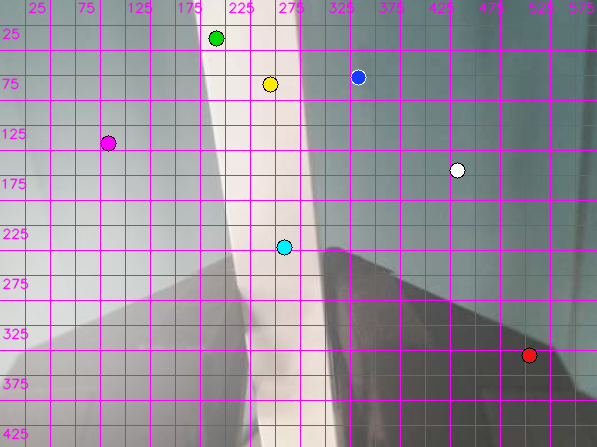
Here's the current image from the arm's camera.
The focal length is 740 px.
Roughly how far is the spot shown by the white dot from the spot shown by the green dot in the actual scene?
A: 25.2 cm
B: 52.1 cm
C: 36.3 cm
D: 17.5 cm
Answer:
C
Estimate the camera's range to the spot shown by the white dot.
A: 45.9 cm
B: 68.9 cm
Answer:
A
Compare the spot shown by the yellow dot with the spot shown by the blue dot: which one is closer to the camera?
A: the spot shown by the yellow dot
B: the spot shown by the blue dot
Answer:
A
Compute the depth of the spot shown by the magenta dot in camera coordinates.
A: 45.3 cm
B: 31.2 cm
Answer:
A
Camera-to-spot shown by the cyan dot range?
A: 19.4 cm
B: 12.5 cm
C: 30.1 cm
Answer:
B
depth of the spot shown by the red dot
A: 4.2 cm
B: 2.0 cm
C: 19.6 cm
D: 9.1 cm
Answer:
D
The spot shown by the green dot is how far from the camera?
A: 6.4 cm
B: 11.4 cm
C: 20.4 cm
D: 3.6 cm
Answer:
B
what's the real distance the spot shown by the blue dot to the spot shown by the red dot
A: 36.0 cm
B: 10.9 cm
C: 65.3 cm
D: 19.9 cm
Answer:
A
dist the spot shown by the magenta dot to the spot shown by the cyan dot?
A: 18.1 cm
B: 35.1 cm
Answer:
B
